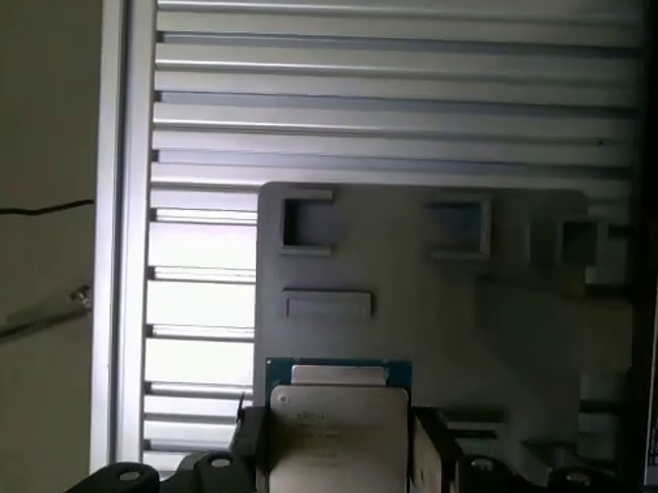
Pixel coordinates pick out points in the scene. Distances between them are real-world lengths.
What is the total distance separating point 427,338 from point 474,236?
0.074 meters

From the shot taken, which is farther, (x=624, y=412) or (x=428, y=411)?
(x=624, y=412)

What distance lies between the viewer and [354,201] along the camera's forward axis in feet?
1.127

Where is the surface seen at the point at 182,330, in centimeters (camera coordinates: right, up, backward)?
(-10.1, -5.8, -34.6)

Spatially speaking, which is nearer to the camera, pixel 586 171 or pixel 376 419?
pixel 376 419

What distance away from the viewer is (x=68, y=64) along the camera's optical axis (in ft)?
3.807

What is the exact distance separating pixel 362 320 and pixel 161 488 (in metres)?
0.243

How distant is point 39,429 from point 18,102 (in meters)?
0.766

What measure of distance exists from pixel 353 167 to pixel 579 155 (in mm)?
151

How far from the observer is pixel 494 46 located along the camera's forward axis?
353 mm

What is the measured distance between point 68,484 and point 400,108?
4.028 feet

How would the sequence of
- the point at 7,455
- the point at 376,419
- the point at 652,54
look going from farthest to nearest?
the point at 7,455 → the point at 652,54 → the point at 376,419

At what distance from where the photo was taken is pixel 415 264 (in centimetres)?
34.4

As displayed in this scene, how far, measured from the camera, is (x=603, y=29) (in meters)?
0.356

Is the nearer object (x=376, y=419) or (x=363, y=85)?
(x=376, y=419)

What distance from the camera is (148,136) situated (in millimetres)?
343

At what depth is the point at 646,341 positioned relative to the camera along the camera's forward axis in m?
0.338

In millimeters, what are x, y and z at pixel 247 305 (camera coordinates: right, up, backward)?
(-55, -40, -346)

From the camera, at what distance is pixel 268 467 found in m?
0.152

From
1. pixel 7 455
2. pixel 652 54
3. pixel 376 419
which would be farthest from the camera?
pixel 7 455

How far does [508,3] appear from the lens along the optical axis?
13.93 inches

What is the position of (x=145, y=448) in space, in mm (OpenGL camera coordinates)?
(-127, -140, -343)

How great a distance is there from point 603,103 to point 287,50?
213mm
